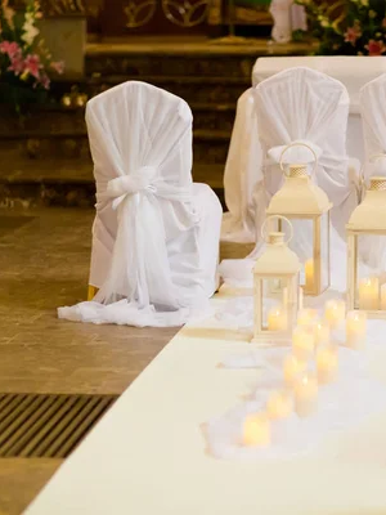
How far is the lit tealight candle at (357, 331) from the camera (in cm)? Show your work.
Endpoints: (356, 310), (355, 348)
True size ~ 15.5 cm
Size in the image = sqrt((356 - 355)**2 + (348 - 310)**2) = 38 px
Focal length ~ 1330 px
Depth = focal length * true size / size in the image = 1330 * 15.5 / 38 = 542.5 cm
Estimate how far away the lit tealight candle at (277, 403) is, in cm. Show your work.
Endpoints: (277, 390), (277, 419)
True size ~ 9.7 cm
Size in the image = 419 - 390 = 29 px
Depth = focal length * true size / size in the image = 1330 * 9.7 / 29 = 444.9 cm
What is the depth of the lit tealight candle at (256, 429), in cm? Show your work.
Endpoints: (256, 413), (256, 447)
True size ~ 10.8 cm
Size in the image = 447 - 413 = 34 px
Depth = focal length * true size / size in the image = 1330 * 10.8 / 34 = 422.5 cm
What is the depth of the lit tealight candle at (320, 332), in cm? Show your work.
Endpoints: (320, 322), (320, 345)
True size ~ 9.4 cm
Size in the image = 345 - 322 = 23 px
Depth = focal length * true size / size in the image = 1330 * 9.4 / 23 = 543.6 cm
